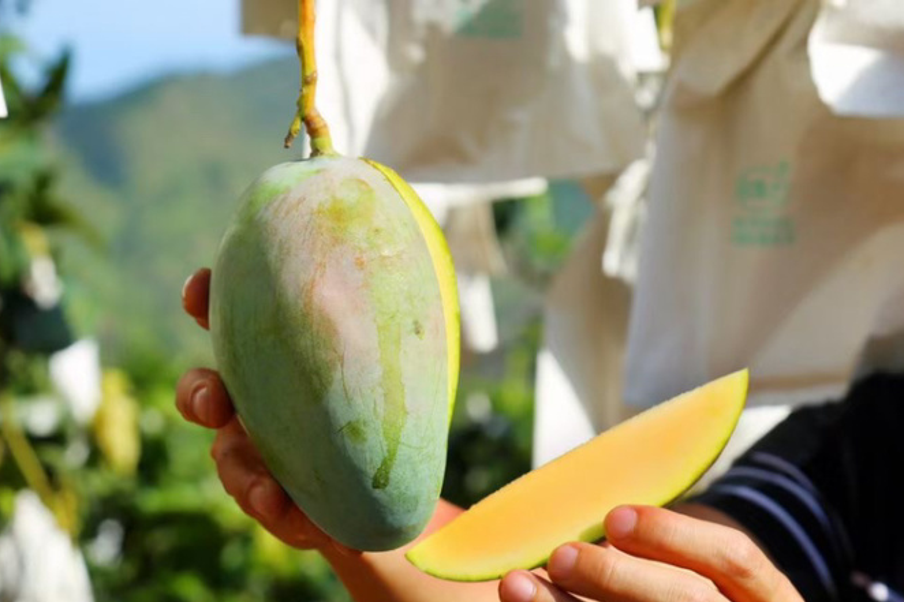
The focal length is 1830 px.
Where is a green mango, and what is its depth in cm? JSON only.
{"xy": [342, 343], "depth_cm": 62.8}
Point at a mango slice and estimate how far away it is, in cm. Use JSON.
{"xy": [587, 488], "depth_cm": 73.1}
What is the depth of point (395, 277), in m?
0.633
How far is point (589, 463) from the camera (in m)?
0.743
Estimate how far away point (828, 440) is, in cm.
109.5
